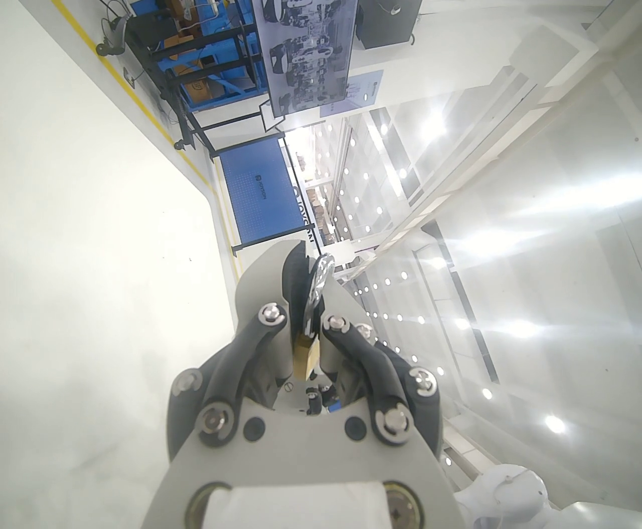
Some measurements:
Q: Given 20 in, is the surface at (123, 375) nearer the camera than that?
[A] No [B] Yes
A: B
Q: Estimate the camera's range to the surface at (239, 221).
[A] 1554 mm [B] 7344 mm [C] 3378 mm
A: C
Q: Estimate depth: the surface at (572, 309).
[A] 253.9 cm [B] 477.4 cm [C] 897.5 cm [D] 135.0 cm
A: A
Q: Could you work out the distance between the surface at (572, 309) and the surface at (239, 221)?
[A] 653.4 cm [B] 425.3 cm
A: B
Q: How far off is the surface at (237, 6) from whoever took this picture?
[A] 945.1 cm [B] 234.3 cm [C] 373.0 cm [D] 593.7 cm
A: B
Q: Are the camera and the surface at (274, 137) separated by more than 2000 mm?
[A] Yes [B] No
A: A
